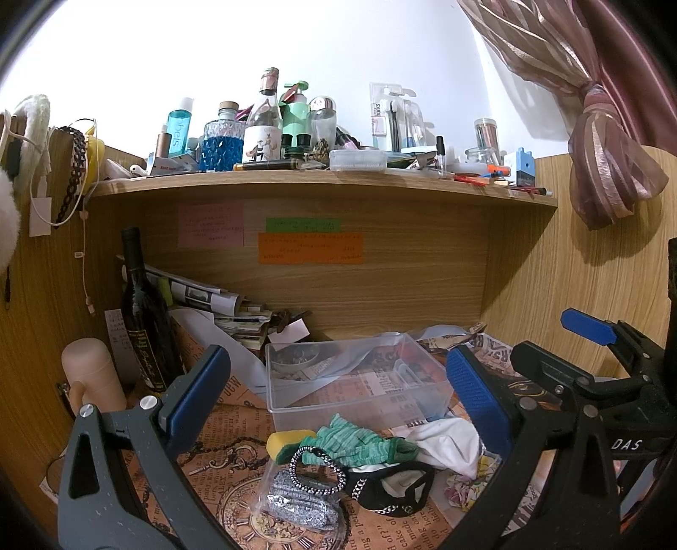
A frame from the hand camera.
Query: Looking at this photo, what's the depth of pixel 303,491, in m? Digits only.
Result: 0.180
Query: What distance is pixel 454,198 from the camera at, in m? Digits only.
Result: 0.384
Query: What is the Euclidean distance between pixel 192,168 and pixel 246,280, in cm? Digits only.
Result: 25.0
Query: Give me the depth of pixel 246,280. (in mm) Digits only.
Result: 496
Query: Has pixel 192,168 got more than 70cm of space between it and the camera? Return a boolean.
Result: False
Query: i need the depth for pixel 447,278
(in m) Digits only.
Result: 0.558
